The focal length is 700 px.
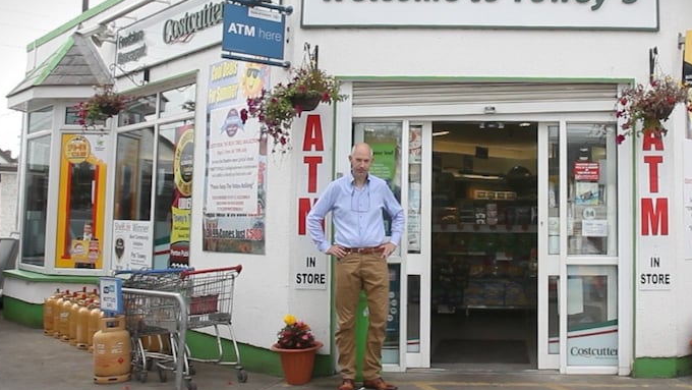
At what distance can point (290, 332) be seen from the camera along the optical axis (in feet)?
21.0

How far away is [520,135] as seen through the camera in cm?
887

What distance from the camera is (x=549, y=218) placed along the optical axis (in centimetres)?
680

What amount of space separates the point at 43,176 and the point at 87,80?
1.83 meters

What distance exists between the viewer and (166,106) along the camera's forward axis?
342 inches

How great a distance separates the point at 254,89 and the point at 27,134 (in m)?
5.96

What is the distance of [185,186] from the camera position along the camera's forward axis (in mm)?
8185

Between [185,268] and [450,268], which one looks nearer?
[185,268]

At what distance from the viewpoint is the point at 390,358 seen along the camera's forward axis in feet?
22.4

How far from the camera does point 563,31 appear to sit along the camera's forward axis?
6658mm

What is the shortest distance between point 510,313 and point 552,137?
3944 mm

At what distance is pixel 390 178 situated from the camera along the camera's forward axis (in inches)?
272

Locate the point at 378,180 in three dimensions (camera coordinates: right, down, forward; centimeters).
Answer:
(29, -13, 626)

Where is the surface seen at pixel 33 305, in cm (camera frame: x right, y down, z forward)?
(-441, 156, 1001)

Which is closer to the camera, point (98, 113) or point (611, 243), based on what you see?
point (611, 243)

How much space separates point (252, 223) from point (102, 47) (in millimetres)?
4672

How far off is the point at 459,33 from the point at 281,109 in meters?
1.89

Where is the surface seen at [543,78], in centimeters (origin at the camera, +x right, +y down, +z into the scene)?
(189, -111, 666)

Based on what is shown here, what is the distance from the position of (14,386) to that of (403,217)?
3915 millimetres

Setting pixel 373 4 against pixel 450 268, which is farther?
pixel 450 268

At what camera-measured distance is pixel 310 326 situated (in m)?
6.67
